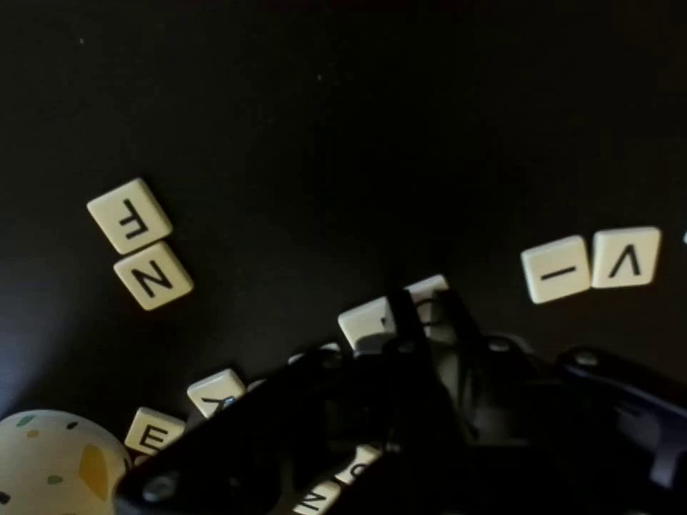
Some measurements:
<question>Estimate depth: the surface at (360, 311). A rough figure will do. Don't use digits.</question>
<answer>One hundred seventy-seven millimetres.</answer>
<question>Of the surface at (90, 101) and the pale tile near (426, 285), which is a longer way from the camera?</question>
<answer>The pale tile near (426, 285).</answer>
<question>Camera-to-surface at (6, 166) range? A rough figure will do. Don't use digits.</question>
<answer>One hundred fifty-four millimetres.</answer>
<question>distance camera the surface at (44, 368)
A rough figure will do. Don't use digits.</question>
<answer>One hundred eighty-seven millimetres.</answer>
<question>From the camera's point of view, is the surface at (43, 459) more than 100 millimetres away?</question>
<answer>Yes.</answer>
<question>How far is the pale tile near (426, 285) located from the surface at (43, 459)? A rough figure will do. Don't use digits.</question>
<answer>One hundred forty millimetres.</answer>
